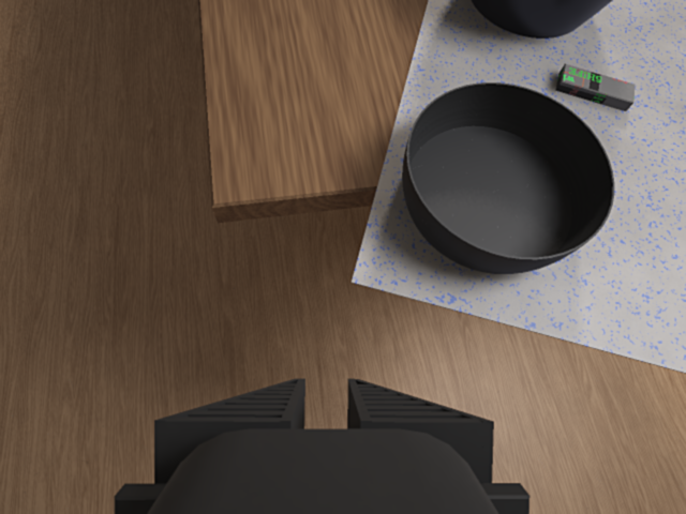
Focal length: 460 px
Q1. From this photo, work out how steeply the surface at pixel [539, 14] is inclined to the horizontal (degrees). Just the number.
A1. 72

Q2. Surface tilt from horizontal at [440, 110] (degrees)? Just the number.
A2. 85

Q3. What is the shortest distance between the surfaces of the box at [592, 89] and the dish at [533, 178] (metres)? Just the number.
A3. 0.063

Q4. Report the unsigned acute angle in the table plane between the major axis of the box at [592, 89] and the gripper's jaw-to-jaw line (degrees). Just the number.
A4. 18

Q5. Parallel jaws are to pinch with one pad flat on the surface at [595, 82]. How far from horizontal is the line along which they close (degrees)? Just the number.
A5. 90

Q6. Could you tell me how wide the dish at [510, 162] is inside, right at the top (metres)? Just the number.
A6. 0.144

